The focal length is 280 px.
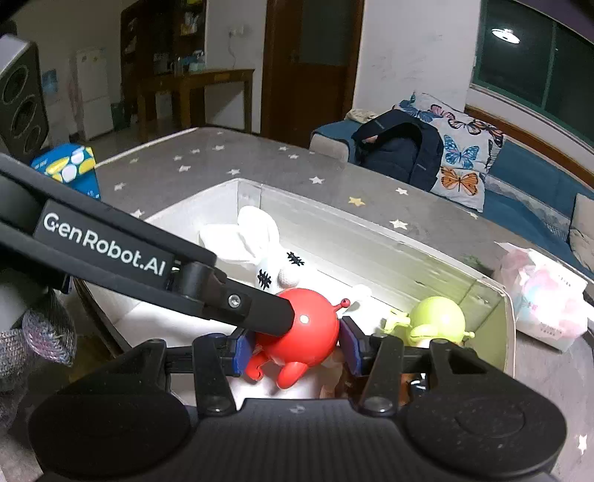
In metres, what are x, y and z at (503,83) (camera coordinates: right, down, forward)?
(1.714, -1.452, 1.456)

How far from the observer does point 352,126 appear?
1.258 meters

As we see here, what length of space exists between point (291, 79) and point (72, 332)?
8.693 ft

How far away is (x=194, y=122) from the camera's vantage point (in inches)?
108.02

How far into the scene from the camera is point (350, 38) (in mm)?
1652

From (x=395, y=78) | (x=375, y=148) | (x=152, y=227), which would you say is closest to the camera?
(x=152, y=227)

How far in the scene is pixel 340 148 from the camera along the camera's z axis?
3.800 ft

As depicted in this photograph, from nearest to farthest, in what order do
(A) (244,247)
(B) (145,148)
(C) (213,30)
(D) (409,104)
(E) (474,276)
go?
(E) (474,276) < (A) (244,247) < (B) (145,148) < (D) (409,104) < (C) (213,30)

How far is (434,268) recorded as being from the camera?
0.207 metres

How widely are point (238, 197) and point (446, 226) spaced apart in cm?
30.4

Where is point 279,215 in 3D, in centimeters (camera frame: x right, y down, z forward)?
(-1.9, -4.1, 27.1)

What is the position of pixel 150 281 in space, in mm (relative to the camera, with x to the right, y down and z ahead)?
(-39, 6, 65)

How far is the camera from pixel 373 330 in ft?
0.741

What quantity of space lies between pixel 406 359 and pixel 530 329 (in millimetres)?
240

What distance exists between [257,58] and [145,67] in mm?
2451

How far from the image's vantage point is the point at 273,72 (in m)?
2.007

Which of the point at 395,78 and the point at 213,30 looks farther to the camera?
the point at 213,30

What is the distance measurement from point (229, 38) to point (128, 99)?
238.9cm

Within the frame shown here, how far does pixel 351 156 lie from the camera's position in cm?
117.5

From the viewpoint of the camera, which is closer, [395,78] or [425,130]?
[425,130]

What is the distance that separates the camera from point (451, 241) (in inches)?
13.74

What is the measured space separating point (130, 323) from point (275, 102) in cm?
249.5
